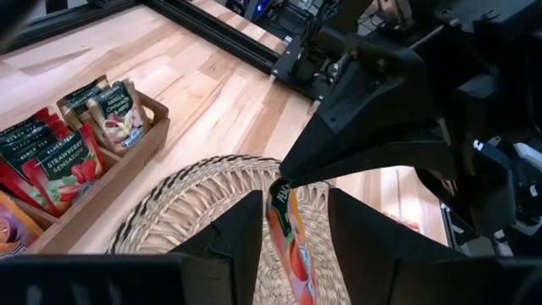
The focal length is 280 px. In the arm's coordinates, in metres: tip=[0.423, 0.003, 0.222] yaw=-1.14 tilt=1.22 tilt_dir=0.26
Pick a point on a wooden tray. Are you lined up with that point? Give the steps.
Wooden tray: pixel (66, 228)
Spot straight below the gripper: (276, 229)
Gap right in the picture ~ -0.119 m
Gap up in the picture ~ 0.058 m
Picture right, in the arm's axes = (cos(yaw), sin(yaw)) = (cos(-1.14), sin(-1.14)) = (0.418, -0.909)
Picture up, in the arm's axes = (-sin(yaw), cos(yaw)) = (0.909, 0.418)
Move = gap right * picture right + gap up * picture up = -0.119 * (0.418, -0.909) + 0.058 * (0.909, 0.418) = (0.003, 0.132) m
Goal = tip + move = (0.423, 0.003) + (0.003, 0.132) = (0.426, 0.135) m
Distance to move = sqrt(0.003**2 + 0.132**2) = 0.132 m
Lined up (within 0.02 m)? 0.132 >= 0.02, so no
